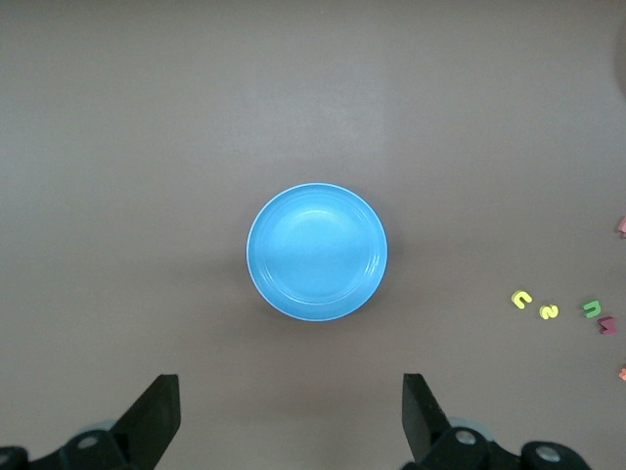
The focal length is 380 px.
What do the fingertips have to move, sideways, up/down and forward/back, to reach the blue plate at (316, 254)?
right by 1.0 cm; up by 0.7 cm; forward by 38.9 cm
